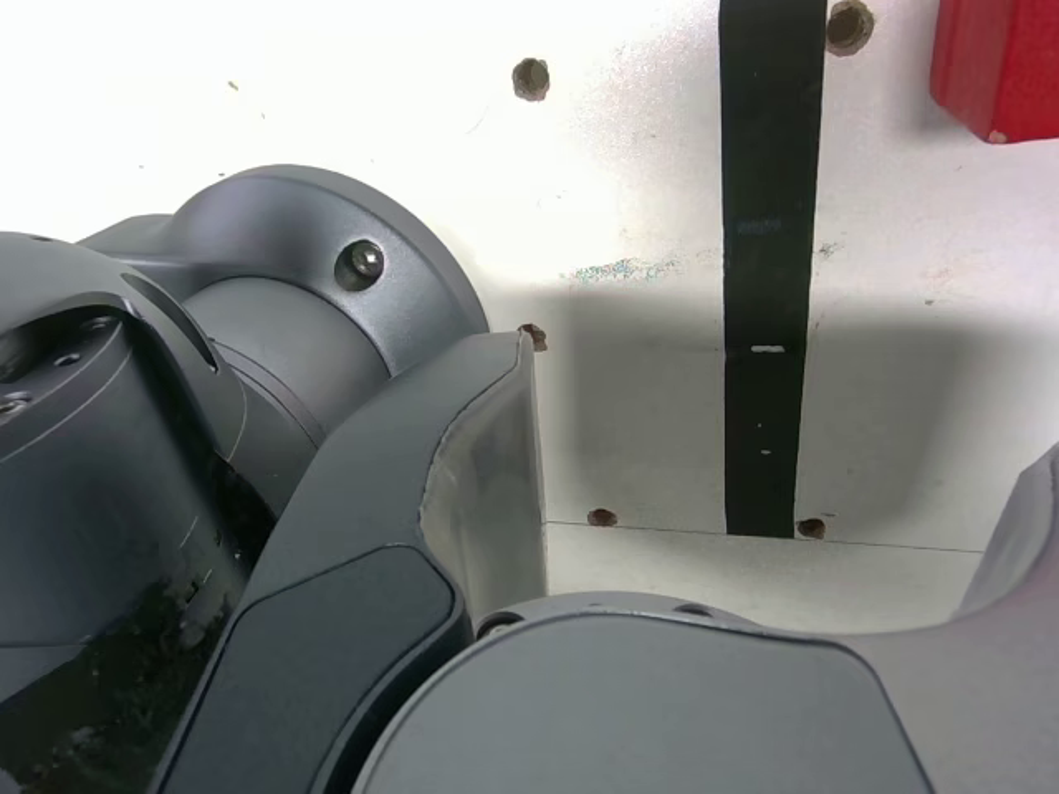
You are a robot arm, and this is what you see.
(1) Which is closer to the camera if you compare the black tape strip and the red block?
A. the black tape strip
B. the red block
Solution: B
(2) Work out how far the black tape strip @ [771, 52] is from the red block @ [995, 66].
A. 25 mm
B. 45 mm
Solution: B
